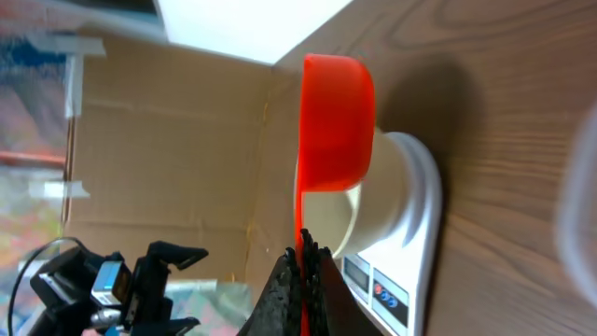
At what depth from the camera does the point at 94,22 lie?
3.089ft

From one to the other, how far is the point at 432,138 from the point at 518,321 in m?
0.179

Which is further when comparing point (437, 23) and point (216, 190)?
point (216, 190)

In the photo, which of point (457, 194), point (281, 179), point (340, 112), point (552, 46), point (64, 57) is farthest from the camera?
point (64, 57)

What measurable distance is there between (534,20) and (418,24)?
5.73 inches

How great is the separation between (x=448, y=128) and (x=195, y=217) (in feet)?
3.119

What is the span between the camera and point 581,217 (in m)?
0.196

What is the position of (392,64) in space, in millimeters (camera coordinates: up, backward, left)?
(137, -407, -130)

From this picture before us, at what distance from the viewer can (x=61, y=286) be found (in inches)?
16.42

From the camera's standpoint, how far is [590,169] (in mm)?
194

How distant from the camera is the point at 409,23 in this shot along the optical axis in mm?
380

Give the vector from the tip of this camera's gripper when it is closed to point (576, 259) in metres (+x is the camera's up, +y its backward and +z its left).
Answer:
(-0.026, -0.102, -0.184)

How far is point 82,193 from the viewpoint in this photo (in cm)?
98.0

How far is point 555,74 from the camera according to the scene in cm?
21.9

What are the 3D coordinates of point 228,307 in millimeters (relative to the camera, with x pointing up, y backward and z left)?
(-537, -1148, 257)

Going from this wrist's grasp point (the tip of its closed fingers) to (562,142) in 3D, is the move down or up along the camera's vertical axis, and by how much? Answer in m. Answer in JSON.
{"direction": "up", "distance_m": 0.052}

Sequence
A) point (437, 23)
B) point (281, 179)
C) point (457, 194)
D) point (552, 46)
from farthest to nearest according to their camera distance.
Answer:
point (281, 179)
point (437, 23)
point (457, 194)
point (552, 46)

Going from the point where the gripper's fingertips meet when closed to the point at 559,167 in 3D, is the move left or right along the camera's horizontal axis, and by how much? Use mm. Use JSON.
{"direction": "right", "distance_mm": 186}

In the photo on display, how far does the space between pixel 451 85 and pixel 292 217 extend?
487 mm

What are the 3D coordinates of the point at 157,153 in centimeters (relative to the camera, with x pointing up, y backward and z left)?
(4.3, -102.0, 46.7)

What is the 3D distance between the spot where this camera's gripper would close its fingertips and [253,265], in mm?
1019

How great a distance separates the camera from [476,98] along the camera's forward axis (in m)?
0.280

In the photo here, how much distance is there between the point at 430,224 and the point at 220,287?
1.015 meters

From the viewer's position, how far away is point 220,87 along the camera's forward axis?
3.439ft

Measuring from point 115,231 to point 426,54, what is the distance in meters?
1.072

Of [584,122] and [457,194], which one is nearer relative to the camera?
[584,122]
